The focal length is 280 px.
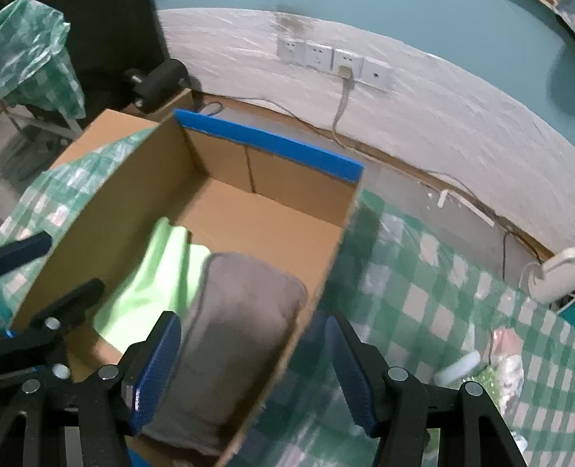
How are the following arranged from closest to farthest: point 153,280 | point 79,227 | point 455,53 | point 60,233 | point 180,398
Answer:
point 180,398, point 79,227, point 153,280, point 60,233, point 455,53

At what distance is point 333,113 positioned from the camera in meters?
0.83

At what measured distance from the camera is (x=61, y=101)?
1.525ft

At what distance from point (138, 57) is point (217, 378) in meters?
1.06

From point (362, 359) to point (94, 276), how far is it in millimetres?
293

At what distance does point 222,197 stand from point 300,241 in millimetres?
117

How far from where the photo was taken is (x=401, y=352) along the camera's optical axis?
0.853ft

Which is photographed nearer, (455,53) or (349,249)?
(349,249)

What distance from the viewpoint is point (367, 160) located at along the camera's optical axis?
880mm

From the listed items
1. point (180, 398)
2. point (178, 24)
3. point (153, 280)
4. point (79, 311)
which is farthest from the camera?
point (178, 24)

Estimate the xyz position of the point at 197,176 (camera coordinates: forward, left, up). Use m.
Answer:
(0.369, 0.123, 0.080)

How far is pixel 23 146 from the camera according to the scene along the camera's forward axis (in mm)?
960

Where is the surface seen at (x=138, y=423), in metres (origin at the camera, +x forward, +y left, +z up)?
(0.056, 0.039, -0.052)

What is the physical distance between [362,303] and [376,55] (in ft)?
2.13

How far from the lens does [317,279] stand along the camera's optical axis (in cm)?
30.0

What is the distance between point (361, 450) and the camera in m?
0.21

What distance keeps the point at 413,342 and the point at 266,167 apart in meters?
0.25

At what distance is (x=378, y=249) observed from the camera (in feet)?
1.01

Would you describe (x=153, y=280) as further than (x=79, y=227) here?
Yes

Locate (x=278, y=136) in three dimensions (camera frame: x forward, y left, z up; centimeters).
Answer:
(25.4, 0.7, 9.1)

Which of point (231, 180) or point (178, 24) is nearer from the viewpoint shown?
point (231, 180)

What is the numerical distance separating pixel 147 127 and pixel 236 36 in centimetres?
55.3

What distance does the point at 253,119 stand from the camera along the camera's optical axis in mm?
961
